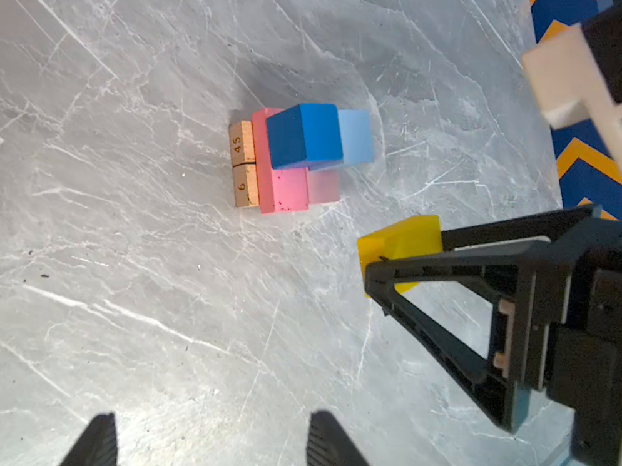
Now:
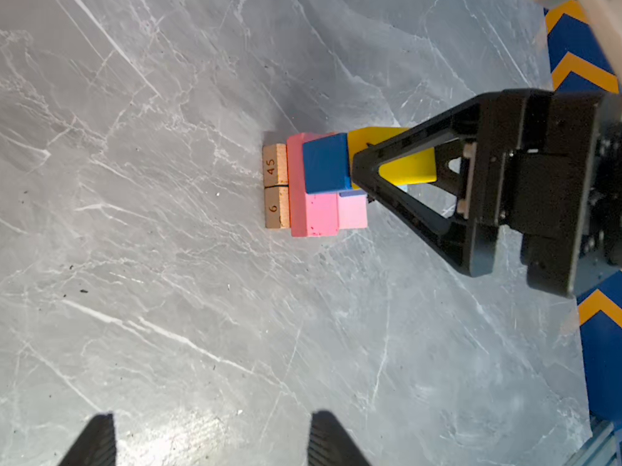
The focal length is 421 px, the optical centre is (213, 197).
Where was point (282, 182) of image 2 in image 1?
[249, 160]
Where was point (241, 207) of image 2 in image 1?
[208, 187]
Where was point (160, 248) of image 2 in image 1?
[124, 230]
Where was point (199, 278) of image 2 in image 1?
[167, 259]
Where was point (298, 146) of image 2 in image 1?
[262, 120]
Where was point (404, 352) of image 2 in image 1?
[389, 327]
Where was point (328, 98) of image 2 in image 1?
[297, 74]
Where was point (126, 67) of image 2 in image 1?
[79, 51]
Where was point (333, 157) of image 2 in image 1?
[295, 129]
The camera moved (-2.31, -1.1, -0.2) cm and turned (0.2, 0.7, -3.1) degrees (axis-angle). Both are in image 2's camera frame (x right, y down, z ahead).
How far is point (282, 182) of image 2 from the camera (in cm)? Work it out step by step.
Same point in image 1: (249, 160)
Lens distortion: small
With the camera's turn undone = (249, 160) rotated by (-0.2, -0.7, 3.1) degrees = (246, 163)
Shift in x = 246 - 282 = -36 px
Pixels from centre = 246 - 213 = 33 px
Depth = (focal length · move right - pixels from centre · move ahead) / shift = (421 · (-2.31) - 33 · (-0.2)) / (-36) = (-972.51 - (-6.6)) / (-36) = -965.91 / (-36) = 26.8 cm
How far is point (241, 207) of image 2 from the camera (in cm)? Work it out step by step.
Same point in image 1: (208, 187)
Lens distortion: small
With the camera's turn undone = (208, 187) rotated by (-0.2, -0.7, 3.1) degrees = (203, 188)
Shift in x = 203 - 241 = -38 px
Pixels from centre = 203 - 213 = -10 px
Depth = (focal length · move right - pixels from centre · move ahead) / shift = (421 · (-2.31) - (-10) · (-0.2)) / (-38) = (-972.51 - 2) / (-38) = -974.51 / (-38) = 25.6 cm
